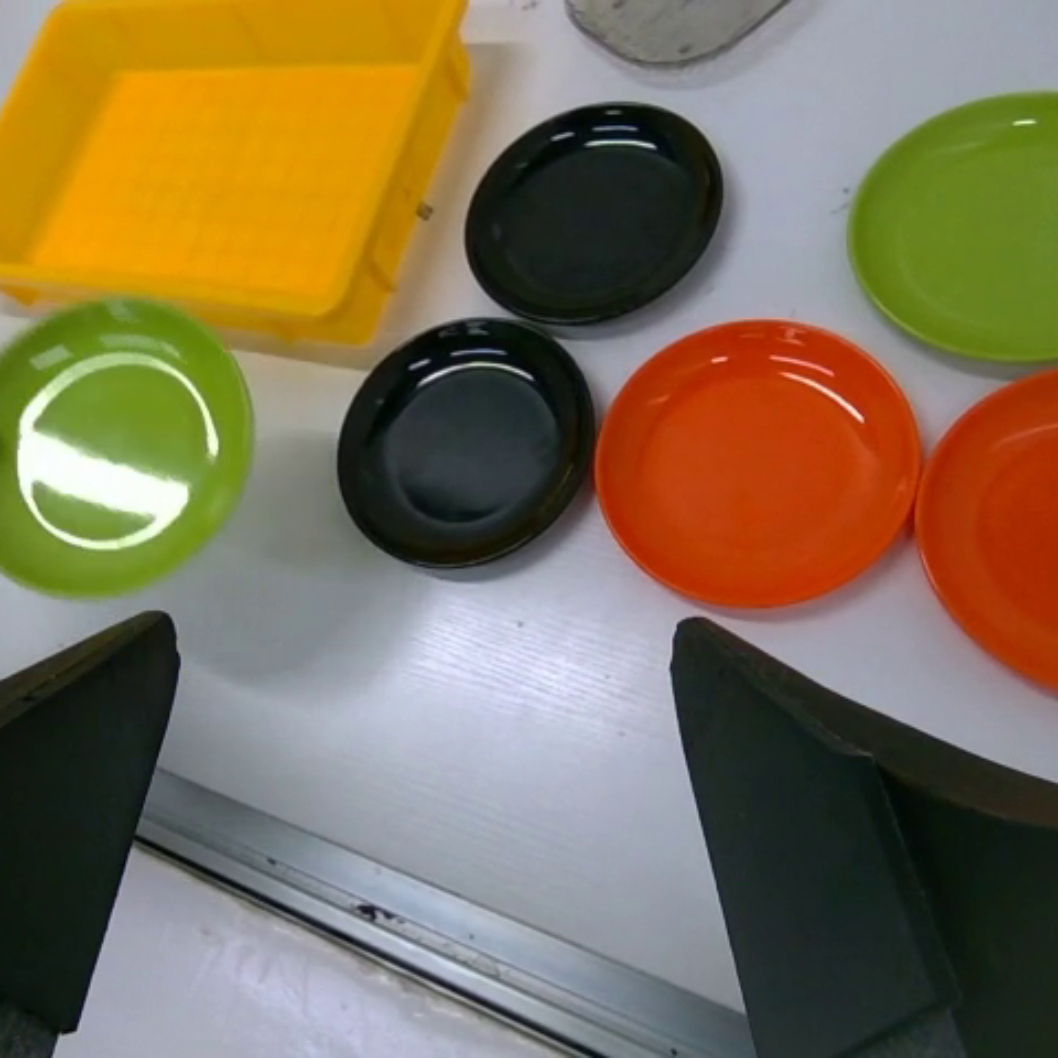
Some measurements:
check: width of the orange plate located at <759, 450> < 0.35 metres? Yes
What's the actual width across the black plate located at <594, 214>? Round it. Roughly 0.15 metres
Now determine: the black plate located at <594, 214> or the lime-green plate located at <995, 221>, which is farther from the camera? The black plate
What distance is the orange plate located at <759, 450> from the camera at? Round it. Roughly 0.43 metres
